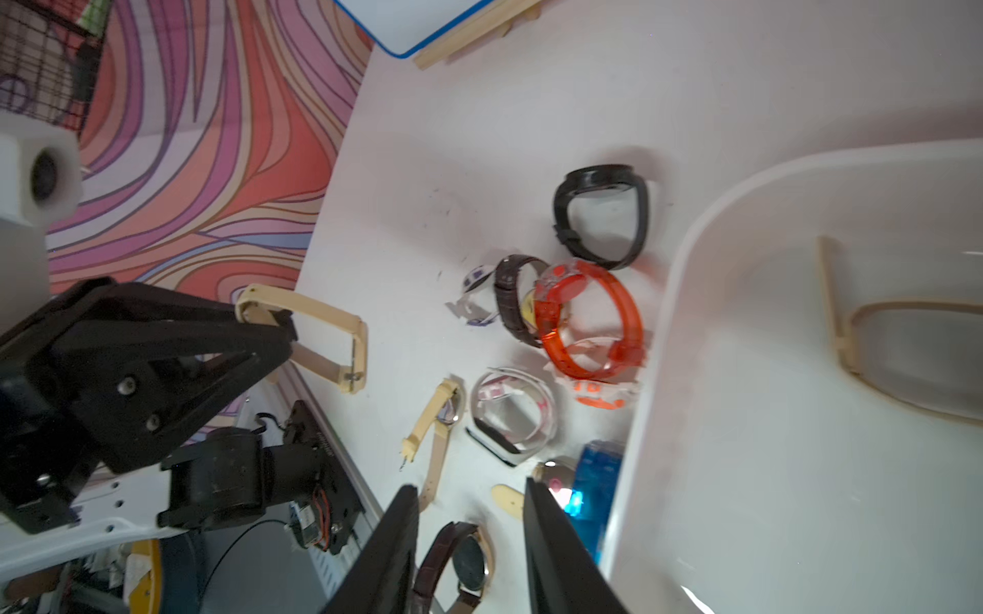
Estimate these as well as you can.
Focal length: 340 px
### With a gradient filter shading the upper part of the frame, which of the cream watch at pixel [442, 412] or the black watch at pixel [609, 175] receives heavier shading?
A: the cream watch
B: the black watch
B: the black watch

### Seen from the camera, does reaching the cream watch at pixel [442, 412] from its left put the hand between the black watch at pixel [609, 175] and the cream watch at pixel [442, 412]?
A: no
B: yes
A: no

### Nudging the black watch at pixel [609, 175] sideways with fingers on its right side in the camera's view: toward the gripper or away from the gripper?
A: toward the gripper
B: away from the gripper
A: toward the gripper

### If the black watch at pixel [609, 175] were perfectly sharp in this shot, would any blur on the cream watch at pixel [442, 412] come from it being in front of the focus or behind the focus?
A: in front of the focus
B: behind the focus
B: behind the focus

